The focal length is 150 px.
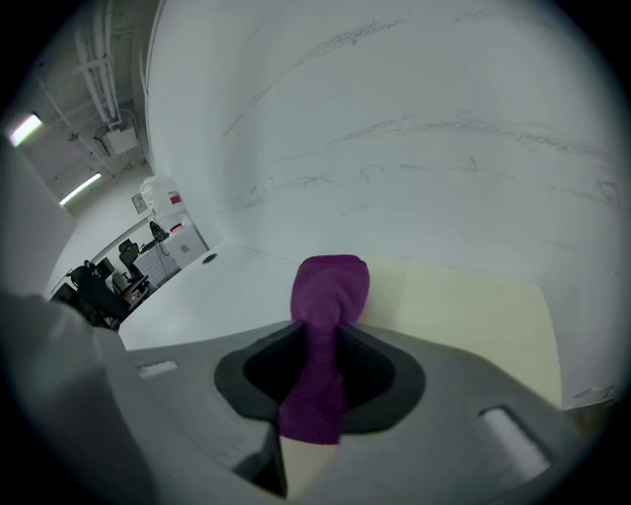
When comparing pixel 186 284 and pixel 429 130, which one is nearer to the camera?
pixel 429 130

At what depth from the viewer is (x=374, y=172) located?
0.14 m

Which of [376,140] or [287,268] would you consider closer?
[376,140]

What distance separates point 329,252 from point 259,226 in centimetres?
19.7

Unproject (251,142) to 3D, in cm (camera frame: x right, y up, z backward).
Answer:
(-11.2, 18.1, -21.1)

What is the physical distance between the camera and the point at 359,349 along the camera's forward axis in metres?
0.07

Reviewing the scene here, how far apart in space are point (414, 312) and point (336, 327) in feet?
0.36

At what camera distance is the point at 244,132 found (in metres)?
0.21

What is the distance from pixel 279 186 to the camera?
0.23m

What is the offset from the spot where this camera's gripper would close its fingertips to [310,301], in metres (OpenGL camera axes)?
(0.001, 0.012, -0.006)

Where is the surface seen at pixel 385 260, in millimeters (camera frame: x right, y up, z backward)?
(93, -17, -191)

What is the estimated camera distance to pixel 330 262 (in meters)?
0.14

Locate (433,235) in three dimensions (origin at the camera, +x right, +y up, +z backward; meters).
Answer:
(0.125, 0.014, -0.137)

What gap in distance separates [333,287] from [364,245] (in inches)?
4.08

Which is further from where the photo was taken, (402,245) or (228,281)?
(228,281)

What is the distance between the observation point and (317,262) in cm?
13.9

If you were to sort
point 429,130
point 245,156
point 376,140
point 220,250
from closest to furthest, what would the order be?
1. point 429,130
2. point 376,140
3. point 245,156
4. point 220,250

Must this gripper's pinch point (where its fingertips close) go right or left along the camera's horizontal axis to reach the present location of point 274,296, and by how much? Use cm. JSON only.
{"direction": "left", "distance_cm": 7.8}

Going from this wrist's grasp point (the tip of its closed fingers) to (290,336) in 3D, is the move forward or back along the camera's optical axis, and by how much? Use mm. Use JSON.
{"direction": "back", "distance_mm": 24}

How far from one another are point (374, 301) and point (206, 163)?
0.54 m

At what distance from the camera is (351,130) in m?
0.13

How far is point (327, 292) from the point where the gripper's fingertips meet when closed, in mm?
25

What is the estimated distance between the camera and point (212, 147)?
287 millimetres

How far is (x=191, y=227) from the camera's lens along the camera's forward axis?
3.393 ft

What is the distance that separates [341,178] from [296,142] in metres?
0.08

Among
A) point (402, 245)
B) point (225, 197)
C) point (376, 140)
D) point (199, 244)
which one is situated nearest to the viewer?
point (376, 140)

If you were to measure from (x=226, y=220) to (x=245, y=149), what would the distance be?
322mm
